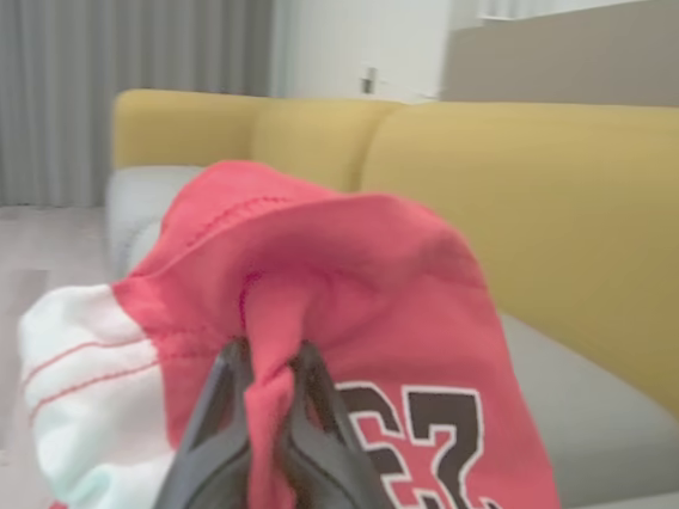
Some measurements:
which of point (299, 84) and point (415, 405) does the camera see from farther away point (299, 84)
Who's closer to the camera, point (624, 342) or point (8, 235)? point (624, 342)
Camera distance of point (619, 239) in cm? 85.9
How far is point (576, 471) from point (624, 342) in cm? 30.2
